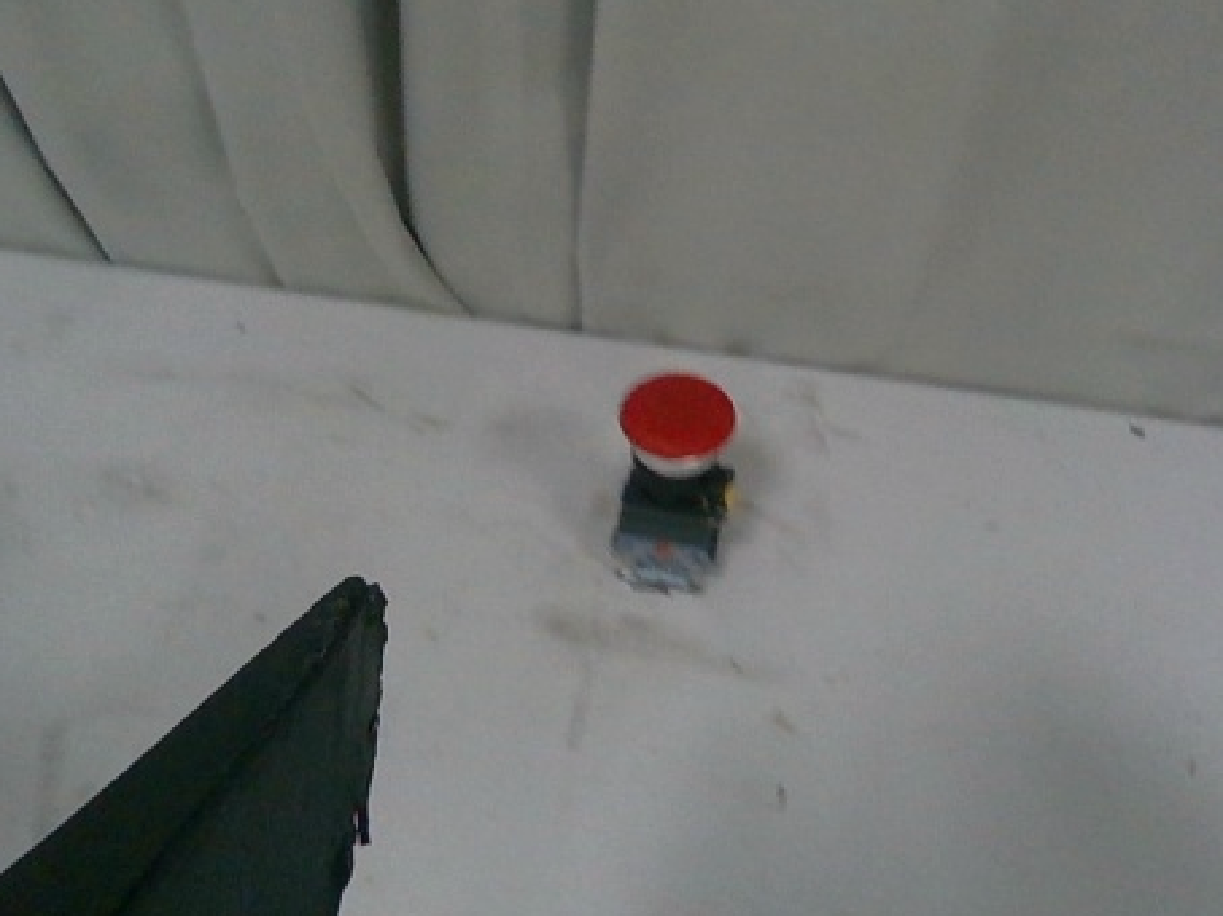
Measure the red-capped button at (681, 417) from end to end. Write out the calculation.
Actual size: about 3.7 cm
Edge pixels: (620, 417), (734, 417)
Size in the image = 734 - 620 = 114 px
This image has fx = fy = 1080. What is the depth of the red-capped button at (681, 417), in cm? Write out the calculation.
Distance from the camera = focal length * actual size / size in the image = 1080 * 3.7 / 114 = 35.1 cm
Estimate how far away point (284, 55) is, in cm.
38.9
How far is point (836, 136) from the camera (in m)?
0.39
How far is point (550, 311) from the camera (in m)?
0.49
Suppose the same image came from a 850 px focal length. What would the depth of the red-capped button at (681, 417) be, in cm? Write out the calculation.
Distance from the camera = focal length * actual size / size in the image = 850 * 3.7 / 114 = 27.6 cm
